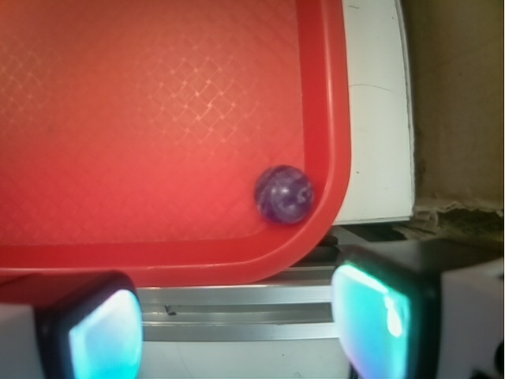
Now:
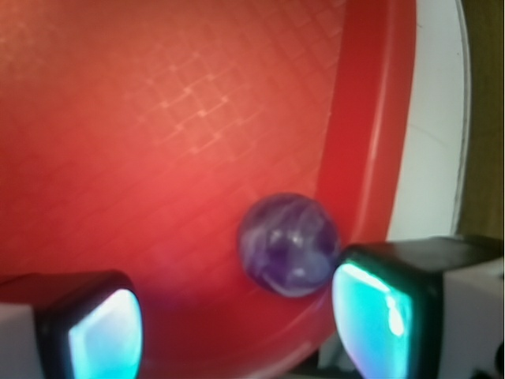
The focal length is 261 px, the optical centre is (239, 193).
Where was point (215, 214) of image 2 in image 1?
[245, 175]
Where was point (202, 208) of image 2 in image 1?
[236, 173]
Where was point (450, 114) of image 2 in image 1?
[393, 66]
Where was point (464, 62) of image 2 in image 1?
[398, 23]
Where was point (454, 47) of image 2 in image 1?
[387, 14]
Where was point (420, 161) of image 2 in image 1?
[375, 107]
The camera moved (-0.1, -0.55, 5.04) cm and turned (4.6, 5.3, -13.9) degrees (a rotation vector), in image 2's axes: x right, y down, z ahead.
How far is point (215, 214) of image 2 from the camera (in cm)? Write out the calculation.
In image 1: (245, 175)
Lens distortion: small
Without the rotation = (245, 175) rotated by (-4.6, -5.3, 13.9) degrees = (223, 195)
Disparity in y = 195 - 214 = -19 px
Pixels from centre = 195 - 193 = 2 px
Depth = (focal length · move down - pixels from centre · move ahead) / disparity = (261 · (-0.55) - 2 · 5.04) / (-19) = (-143.55 - 10.08) / (-19) = -153.63 / (-19) = 8.1 cm
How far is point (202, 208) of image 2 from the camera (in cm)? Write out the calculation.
In image 1: (236, 173)
Lens distortion: small
Without the rotation = (236, 173) rotated by (-4.6, -5.3, 13.9) degrees = (214, 191)
Disparity in y = 191 - 208 = -17 px
Pixels from centre = 191 - 193 = -2 px
Depth = (focal length · move down - pixels from centre · move ahead) / disparity = (261 · (-0.55) - (-2) · 5.04) / (-17) = (-143.55 - (-10.08)) / (-17) = -133.47 / (-17) = 7.9 cm
